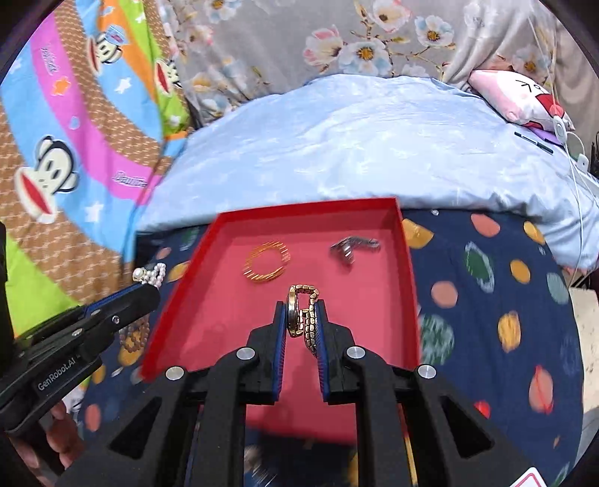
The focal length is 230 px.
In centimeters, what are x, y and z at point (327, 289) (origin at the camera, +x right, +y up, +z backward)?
(2.8, -4.1, -24.7)

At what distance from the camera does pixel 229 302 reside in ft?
0.867

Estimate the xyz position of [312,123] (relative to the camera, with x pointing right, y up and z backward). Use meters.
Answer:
(0.031, 0.331, -0.534)

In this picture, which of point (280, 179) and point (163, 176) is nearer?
point (280, 179)

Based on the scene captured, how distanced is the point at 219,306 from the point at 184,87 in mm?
979

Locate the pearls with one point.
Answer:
[152,275]

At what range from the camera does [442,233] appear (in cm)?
25.3

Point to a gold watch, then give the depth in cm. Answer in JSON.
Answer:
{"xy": [303, 318], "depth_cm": 12.6}

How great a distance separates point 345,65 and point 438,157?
2.430 ft

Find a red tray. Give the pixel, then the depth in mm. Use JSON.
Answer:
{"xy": [307, 210], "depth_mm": 285}

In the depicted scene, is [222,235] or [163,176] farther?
[163,176]

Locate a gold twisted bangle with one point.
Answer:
(267, 264)

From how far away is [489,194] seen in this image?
243 millimetres

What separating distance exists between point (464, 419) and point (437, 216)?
28.2 centimetres

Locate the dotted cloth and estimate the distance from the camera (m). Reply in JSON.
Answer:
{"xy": [487, 300], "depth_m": 0.182}

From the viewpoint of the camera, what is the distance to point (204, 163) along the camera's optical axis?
0.505 m

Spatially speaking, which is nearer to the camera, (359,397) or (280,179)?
(359,397)

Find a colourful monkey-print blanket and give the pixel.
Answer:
(56, 169)

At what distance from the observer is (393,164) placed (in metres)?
0.331

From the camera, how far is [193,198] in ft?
1.307

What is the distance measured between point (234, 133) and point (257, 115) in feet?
0.559

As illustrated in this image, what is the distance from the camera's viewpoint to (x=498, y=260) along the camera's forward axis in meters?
0.206

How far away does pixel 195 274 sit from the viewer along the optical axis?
265 millimetres
